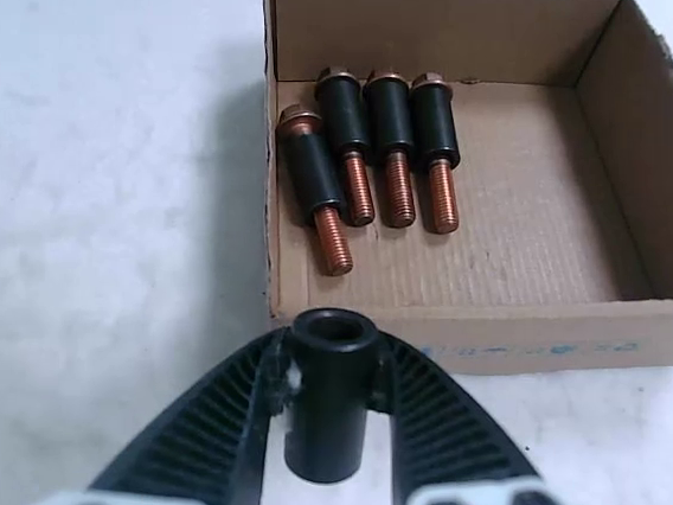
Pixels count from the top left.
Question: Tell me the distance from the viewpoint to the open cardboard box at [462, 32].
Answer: It's about 0.232 metres away.

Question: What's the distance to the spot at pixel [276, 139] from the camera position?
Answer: I'd estimate 0.222 metres.

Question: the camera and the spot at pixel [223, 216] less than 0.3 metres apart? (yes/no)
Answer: Yes

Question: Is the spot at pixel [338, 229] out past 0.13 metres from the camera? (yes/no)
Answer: Yes

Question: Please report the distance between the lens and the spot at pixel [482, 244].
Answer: The spot at pixel [482, 244] sits about 0.213 metres away.

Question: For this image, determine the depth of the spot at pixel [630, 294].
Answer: It's roughly 0.205 metres from the lens.

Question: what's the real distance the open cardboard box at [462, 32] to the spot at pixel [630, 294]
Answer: Looks like 0.129 metres.

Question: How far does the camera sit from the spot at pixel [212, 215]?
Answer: It's roughly 0.214 metres from the lens.

